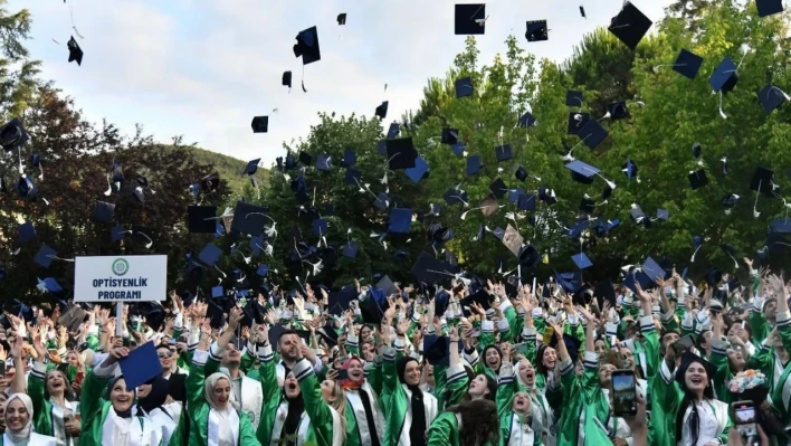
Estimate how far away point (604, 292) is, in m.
12.875
